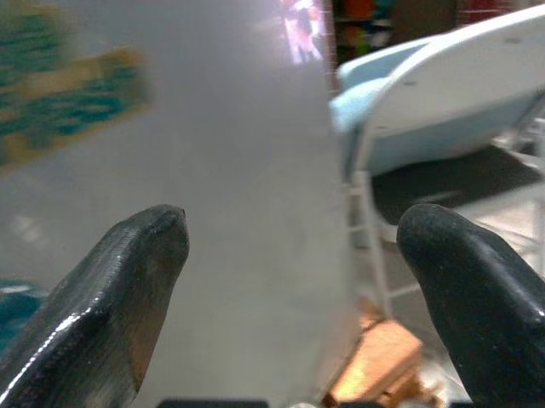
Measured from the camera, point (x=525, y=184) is 807 millimeters away.
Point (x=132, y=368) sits 70 millimeters from the camera.
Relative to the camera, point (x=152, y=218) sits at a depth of 83 millimeters.
